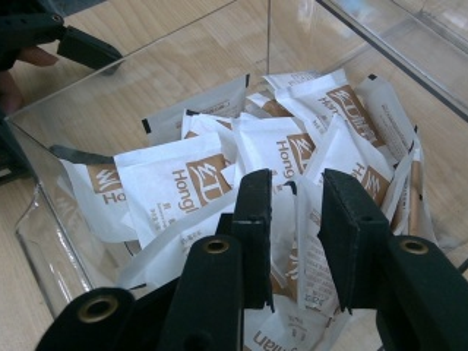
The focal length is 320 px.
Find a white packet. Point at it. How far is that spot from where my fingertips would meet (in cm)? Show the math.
Where the fingertips would meet: pixel (295, 193), depth ≈ 11.2 cm
White packet: pixel (170, 171), depth ≈ 14.8 cm
Ahead = object depth − fingertip depth = 14.8 − 11.2 = 3.6 cm
Right of the fingertips ≈ -5.5 cm
Down from the fingertips ≈ -0.8 cm
Straight-line distance = √(ahead² + right² + down²) = √(3.6² + (-5.5)² + (-0.8)²) = 6.6 cm
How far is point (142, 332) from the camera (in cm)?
6.1
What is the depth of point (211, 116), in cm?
17.7
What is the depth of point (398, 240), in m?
0.071
